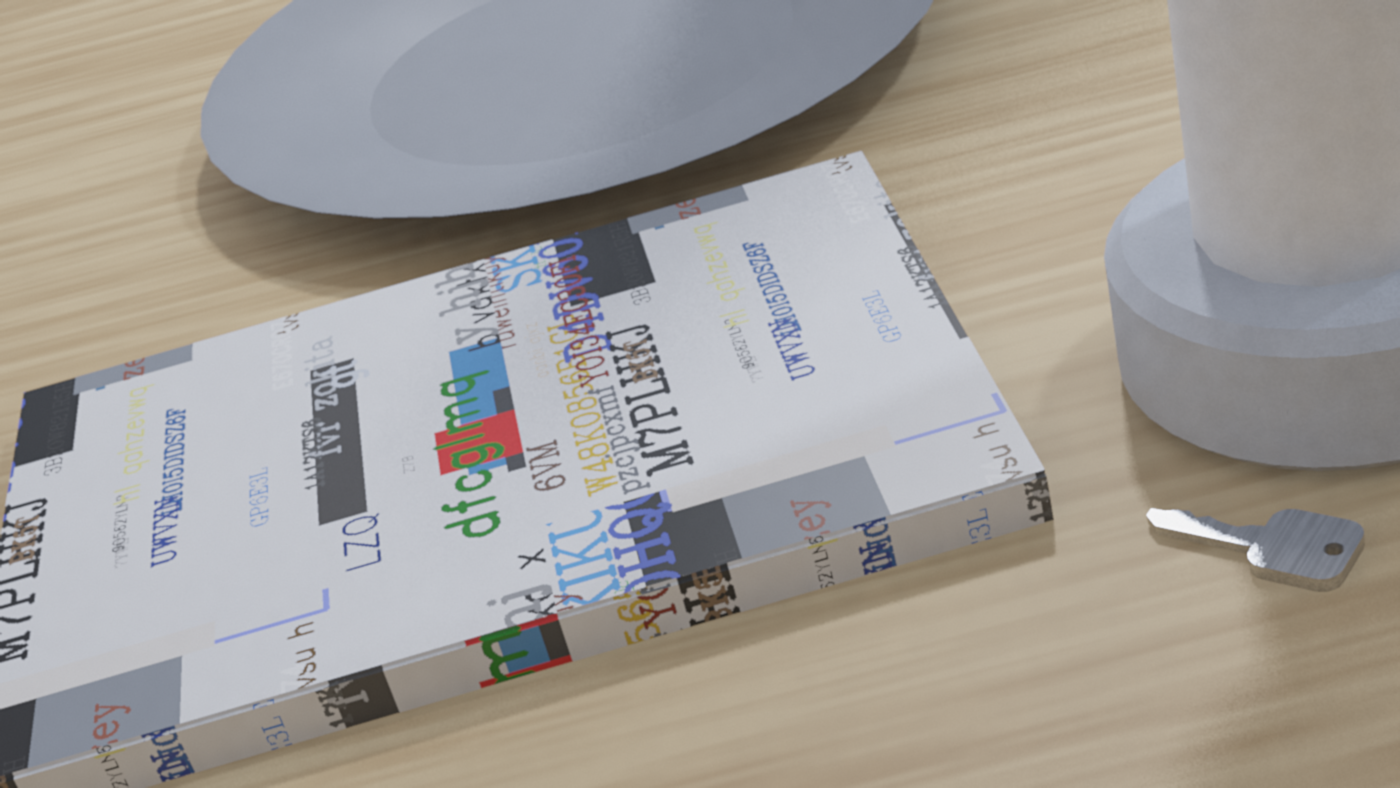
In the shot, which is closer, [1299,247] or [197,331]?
[1299,247]

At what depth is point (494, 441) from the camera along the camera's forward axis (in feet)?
1.638

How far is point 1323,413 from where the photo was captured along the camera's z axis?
1.419ft

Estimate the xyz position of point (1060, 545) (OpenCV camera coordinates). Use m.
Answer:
(0.074, 0.031, 0.444)

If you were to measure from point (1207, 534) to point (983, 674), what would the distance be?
0.181 feet

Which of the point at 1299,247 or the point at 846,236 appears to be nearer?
the point at 1299,247

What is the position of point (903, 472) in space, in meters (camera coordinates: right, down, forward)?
(0.043, 0.016, 0.455)

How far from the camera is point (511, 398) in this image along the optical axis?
513 millimetres

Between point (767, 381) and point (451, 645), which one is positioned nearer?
point (451, 645)

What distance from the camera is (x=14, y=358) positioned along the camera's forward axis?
0.612 m

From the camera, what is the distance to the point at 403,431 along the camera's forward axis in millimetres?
511

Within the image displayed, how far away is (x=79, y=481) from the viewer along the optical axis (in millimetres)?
525

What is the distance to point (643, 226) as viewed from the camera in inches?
22.36

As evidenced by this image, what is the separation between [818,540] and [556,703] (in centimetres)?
6.2

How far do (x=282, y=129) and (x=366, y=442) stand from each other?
0.191 metres

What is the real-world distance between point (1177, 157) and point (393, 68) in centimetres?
27.3

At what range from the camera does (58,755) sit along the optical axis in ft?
1.441

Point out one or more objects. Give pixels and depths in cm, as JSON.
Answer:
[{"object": "key", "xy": [1277, 544], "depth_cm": 42.5}]
